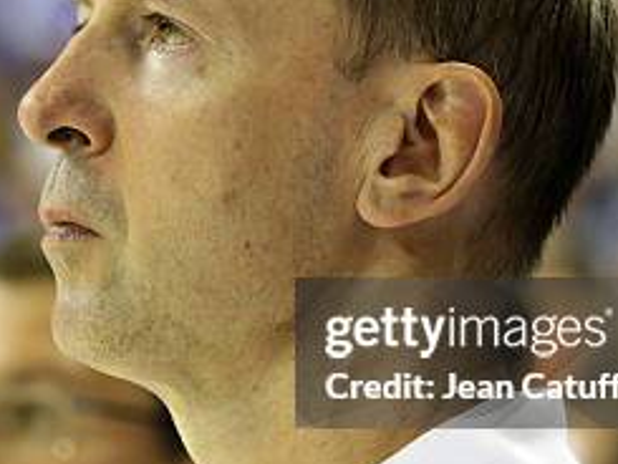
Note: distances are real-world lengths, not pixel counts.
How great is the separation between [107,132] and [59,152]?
0.06 m

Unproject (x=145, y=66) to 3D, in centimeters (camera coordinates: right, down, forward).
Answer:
(-7, -8, 239)

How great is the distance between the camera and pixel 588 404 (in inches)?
97.0

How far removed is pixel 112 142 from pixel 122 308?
76 mm

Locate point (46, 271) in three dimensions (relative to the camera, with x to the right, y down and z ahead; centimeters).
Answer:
(-18, 3, 370)

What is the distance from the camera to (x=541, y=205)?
248 cm

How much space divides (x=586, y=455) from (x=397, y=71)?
4.65 feet

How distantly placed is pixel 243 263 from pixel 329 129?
0.07 meters

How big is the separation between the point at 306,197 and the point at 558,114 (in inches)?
5.4

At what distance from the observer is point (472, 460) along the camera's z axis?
2307 mm

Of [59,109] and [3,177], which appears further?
[3,177]

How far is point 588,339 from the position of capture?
240 cm

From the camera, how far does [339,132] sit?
2.38 metres

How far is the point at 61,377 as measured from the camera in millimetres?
3630

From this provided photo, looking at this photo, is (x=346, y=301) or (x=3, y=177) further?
(x=3, y=177)

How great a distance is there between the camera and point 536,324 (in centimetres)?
239

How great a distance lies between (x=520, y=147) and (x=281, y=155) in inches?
4.6

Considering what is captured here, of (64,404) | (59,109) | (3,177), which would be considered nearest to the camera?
(59,109)

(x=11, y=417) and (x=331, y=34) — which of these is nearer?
(x=331, y=34)

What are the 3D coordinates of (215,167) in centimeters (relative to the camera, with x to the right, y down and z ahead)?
(-4, -3, 237)

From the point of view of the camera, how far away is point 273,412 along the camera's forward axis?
2.40m

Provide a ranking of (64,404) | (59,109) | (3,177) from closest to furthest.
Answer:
(59,109)
(64,404)
(3,177)

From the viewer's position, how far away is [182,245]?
7.80 feet
